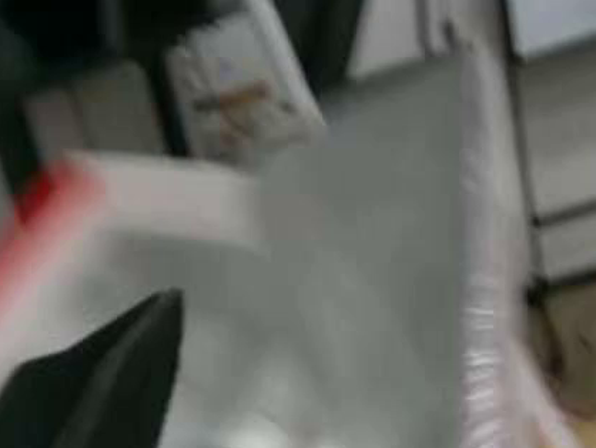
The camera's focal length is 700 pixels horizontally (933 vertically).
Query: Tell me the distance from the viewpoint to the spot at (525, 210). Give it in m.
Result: Its depth is about 2.7 meters.
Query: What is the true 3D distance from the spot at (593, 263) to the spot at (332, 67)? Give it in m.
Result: 2.0 meters
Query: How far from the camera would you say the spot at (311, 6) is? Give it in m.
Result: Close to 1.2 meters.
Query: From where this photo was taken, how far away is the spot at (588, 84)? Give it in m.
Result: It's about 2.7 meters away.
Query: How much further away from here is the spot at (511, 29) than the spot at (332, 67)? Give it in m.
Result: 1.1 meters, approximately.
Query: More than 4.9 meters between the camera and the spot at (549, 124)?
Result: nope
